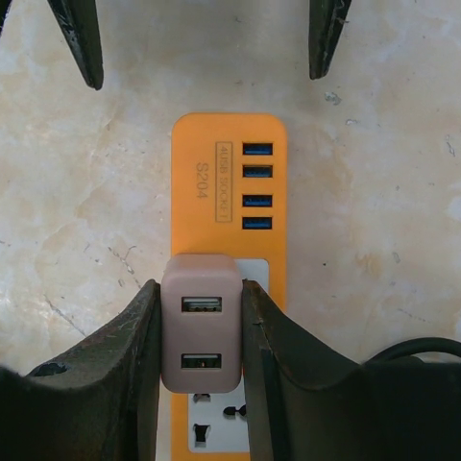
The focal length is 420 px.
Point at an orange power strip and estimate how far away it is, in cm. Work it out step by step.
Position in the image: (228, 184)
Opposite edges: (171, 211), (285, 211)
Size in the image = 285 − 171 = 114 px
True size ≈ 4.7 cm
Depth = focal length × true size ÷ size in the image = 420 × 4.7 ÷ 114 = 17.3 cm
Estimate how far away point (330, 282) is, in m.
0.207
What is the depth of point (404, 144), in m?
0.206
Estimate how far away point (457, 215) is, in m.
0.208
